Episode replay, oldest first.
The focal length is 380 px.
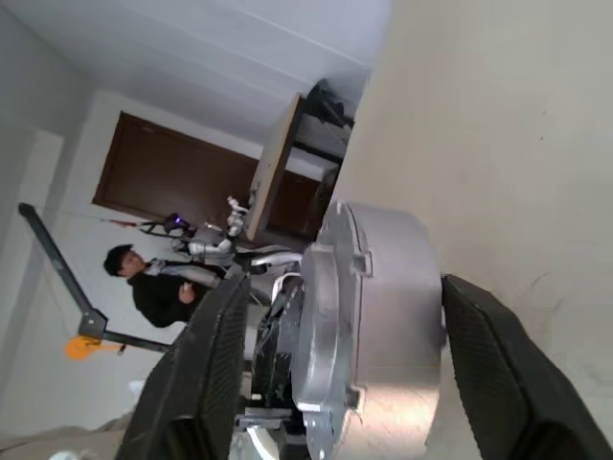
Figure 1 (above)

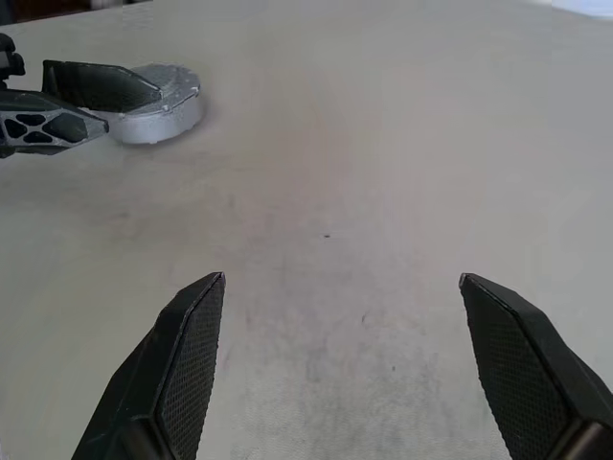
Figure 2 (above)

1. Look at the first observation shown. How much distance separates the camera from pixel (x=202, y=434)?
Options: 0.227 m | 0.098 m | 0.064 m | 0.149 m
0.064 m
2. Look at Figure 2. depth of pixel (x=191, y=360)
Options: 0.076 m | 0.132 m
0.076 m
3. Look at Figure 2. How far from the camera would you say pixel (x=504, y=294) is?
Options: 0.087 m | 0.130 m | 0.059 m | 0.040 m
0.087 m
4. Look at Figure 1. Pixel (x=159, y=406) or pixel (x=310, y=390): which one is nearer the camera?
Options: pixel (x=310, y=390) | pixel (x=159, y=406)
pixel (x=159, y=406)
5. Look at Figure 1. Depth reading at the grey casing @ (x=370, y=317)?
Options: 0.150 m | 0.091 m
0.091 m
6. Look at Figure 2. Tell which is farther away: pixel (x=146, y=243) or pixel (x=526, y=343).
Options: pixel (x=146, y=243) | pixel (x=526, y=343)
pixel (x=146, y=243)
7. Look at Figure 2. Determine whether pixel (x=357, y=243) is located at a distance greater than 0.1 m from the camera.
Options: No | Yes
Yes
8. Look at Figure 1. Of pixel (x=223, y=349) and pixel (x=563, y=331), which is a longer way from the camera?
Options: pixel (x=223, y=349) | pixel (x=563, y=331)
pixel (x=563, y=331)
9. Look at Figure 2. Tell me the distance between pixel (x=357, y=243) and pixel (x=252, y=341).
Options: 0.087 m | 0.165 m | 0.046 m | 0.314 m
0.087 m
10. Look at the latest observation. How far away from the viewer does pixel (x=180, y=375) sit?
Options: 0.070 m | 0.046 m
0.070 m
